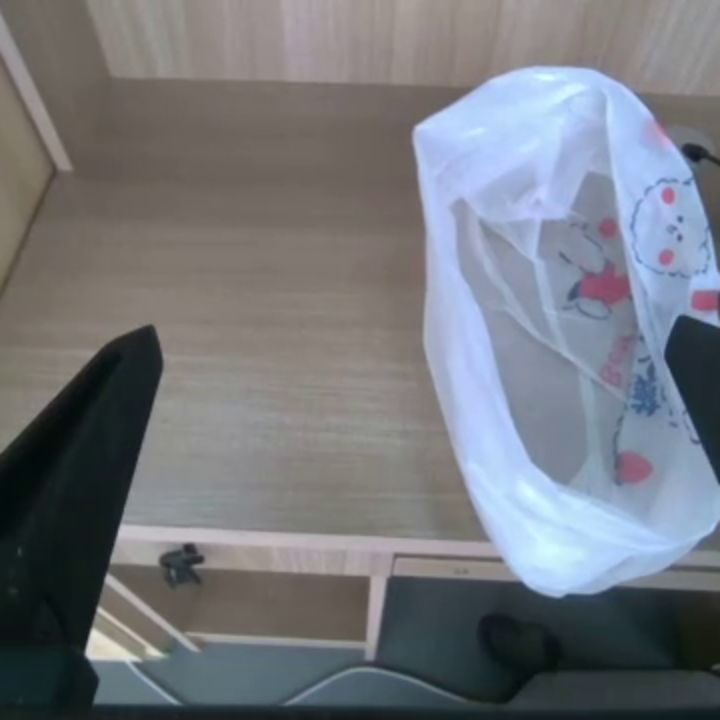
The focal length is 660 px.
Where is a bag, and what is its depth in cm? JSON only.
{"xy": [571, 247], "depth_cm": 52.1}
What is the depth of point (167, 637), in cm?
95.2
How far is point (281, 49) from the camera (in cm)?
61.2
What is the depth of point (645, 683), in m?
0.984
